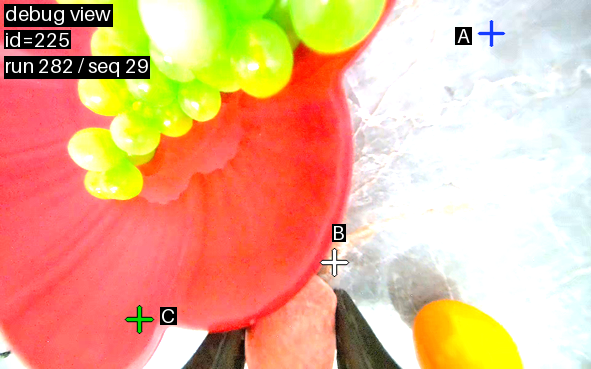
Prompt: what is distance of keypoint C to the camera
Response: Approx. 8.1 centimetres.

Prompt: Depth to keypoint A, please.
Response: Approx. 8.8 centimetres.

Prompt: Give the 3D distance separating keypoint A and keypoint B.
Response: Approx. 11.7 centimetres.

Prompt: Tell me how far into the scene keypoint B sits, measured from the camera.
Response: Approx. 10.5 centimetres.

